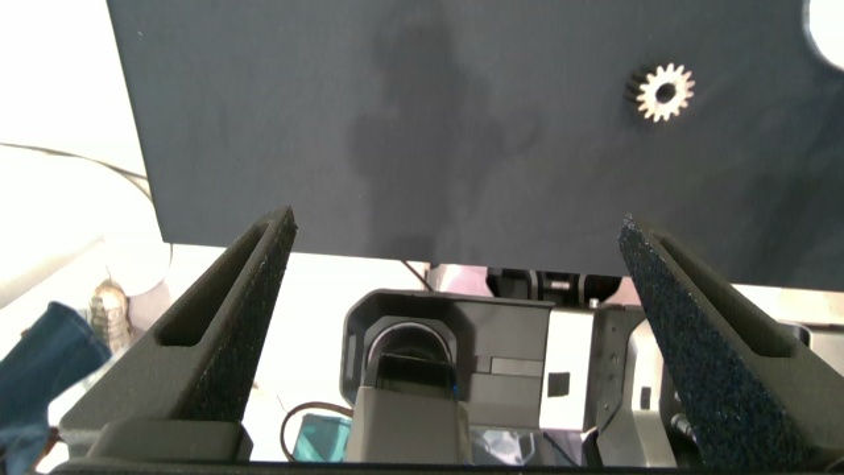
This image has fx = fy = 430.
The smaller gear is approximately 43 millimeters in width.
